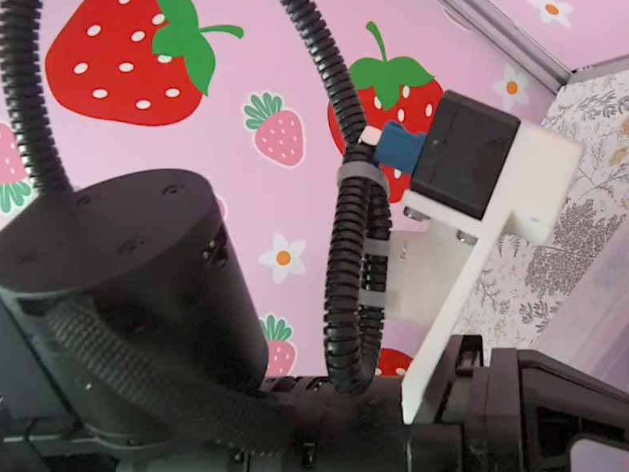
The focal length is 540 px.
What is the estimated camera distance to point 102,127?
697 millimetres

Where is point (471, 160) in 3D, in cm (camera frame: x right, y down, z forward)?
(4.7, -2.1, 15.4)

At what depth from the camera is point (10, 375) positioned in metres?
0.17

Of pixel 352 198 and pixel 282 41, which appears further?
pixel 282 41

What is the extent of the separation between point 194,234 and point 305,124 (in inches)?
23.37

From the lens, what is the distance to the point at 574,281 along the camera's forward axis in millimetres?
479

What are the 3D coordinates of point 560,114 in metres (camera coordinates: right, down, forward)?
(0.322, -0.148, 0.662)

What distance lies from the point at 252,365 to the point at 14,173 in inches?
24.28

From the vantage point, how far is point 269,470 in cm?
17.1

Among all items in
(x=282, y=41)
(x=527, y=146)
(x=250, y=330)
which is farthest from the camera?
(x=282, y=41)

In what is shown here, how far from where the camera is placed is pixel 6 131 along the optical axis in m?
0.68

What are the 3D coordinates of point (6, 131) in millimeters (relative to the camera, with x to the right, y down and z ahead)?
(-343, -113, 684)

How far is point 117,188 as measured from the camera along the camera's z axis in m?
0.18

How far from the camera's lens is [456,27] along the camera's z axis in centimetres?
73.5

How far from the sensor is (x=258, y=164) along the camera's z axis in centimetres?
72.3

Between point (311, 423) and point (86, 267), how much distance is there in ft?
0.26

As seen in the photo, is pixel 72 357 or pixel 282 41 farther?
pixel 282 41

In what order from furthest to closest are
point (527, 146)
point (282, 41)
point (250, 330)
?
point (282, 41) → point (250, 330) → point (527, 146)

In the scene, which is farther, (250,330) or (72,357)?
(250,330)

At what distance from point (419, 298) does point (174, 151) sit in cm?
58.5

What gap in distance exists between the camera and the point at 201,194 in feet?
0.53

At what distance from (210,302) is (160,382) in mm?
23

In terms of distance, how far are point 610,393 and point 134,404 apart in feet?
0.46
